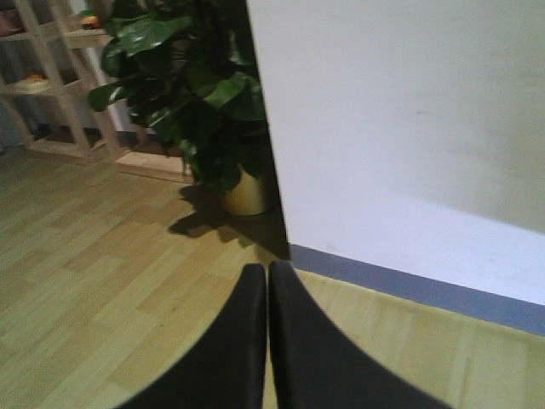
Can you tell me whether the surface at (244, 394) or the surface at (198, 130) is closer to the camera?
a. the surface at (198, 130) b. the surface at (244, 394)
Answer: b
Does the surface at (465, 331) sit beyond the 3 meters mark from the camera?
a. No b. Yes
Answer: a
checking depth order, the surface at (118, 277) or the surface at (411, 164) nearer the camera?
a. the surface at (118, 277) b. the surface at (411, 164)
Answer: b
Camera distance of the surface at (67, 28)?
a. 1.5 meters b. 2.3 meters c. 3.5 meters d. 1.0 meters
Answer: b
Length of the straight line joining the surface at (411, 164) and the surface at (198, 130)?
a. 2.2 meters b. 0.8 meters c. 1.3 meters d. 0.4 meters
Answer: b
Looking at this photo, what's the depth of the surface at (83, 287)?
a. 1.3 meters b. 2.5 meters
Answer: a
